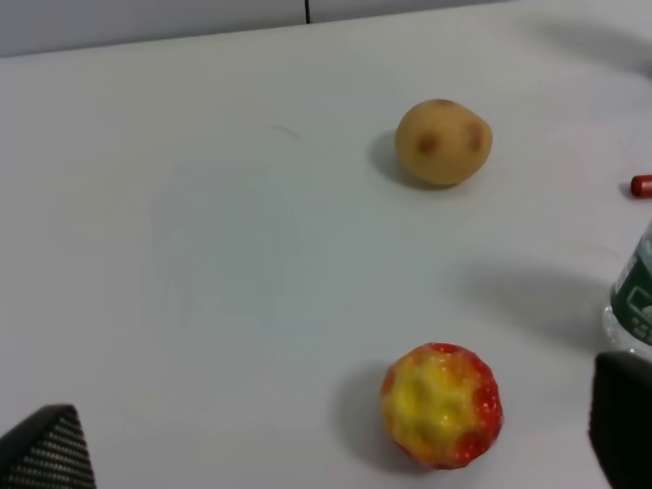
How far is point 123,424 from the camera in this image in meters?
0.37

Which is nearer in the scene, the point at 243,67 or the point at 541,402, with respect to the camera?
the point at 541,402

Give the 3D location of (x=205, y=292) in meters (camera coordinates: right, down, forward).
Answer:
(-0.084, 0.036, 0.434)

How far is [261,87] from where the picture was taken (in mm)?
589

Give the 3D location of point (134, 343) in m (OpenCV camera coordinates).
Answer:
(-0.124, 0.067, 0.408)

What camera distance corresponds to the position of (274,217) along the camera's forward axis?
0.48 metres

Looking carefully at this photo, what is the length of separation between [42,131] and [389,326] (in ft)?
1.17

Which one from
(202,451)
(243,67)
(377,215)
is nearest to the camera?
(202,451)

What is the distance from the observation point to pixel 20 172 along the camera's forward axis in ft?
1.69

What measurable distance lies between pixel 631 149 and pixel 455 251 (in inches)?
7.67

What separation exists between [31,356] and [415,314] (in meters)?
0.25

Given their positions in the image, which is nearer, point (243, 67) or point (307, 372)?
point (307, 372)

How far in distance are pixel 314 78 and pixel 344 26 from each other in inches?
3.77

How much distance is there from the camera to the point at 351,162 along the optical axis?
20.51 inches

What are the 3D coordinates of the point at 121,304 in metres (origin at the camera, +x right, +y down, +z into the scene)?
(-0.140, 0.043, 0.429)

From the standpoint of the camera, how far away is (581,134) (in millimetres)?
539

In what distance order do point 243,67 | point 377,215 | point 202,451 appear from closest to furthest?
point 202,451 < point 377,215 < point 243,67

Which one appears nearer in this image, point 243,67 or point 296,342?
point 296,342

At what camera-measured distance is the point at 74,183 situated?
0.51m

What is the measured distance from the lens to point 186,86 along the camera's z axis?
0.59m

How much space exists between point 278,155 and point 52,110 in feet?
0.71

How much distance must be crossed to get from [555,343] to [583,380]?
28 mm

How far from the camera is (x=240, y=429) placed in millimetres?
369
